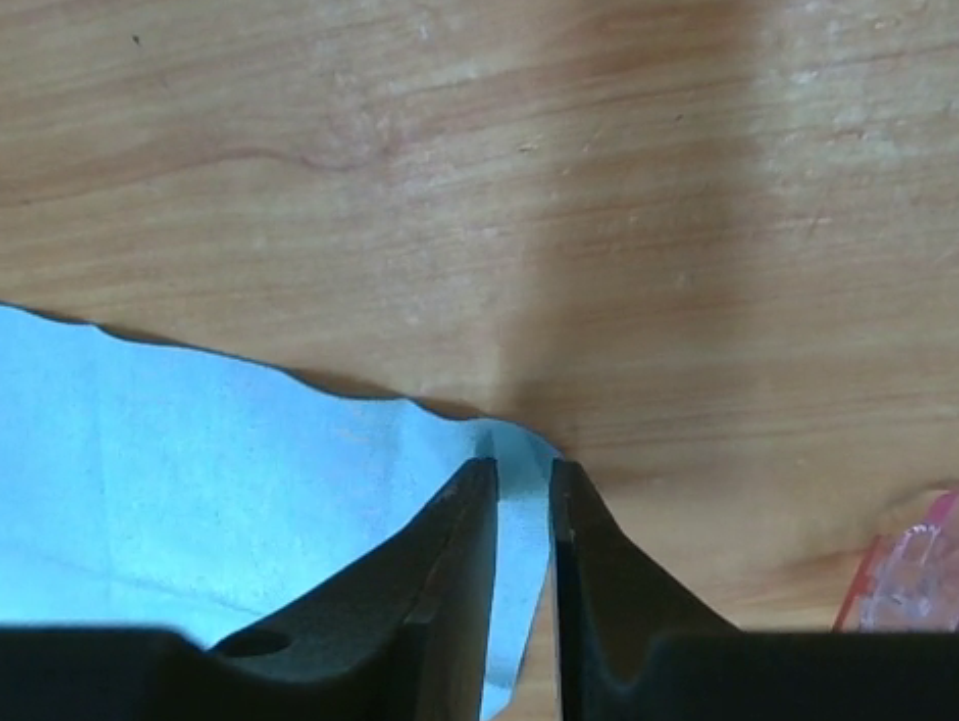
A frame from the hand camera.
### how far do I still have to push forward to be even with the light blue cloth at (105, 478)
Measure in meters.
0.008 m

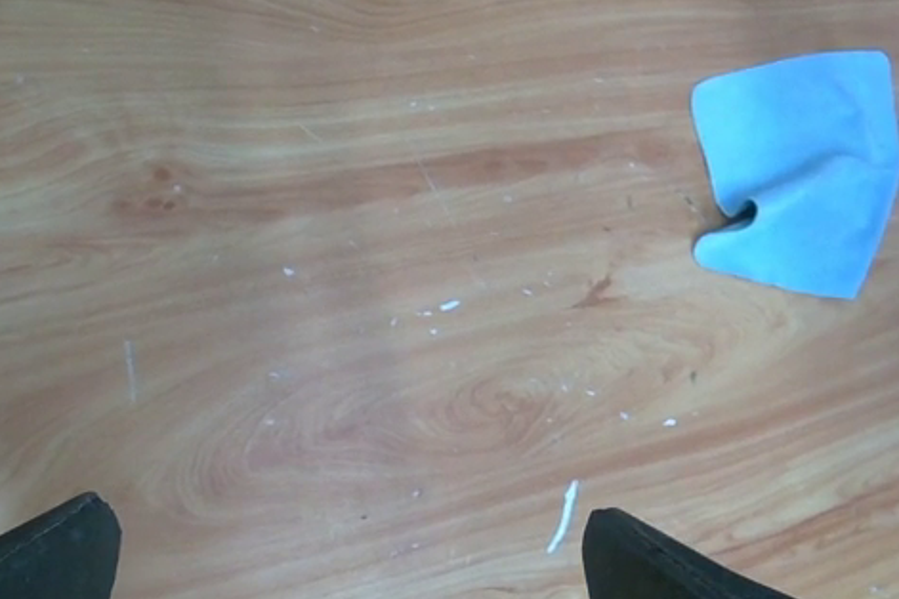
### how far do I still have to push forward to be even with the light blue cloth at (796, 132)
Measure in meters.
0.295 m

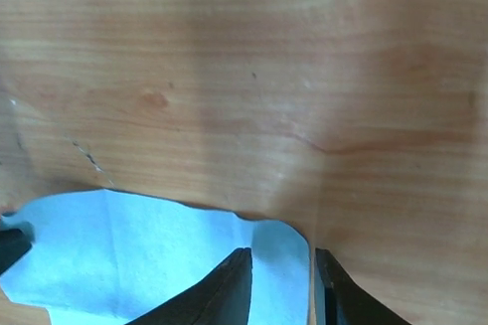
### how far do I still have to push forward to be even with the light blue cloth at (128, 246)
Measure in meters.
0.018 m

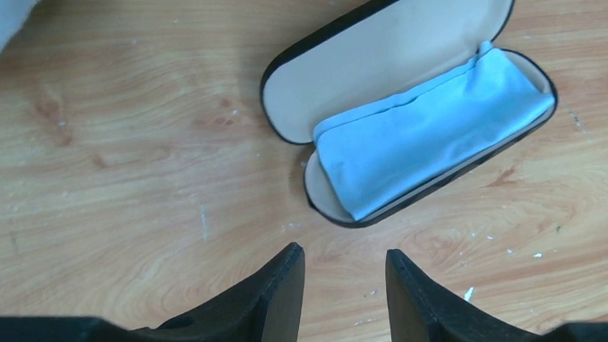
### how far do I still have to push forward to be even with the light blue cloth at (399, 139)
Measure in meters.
0.103 m

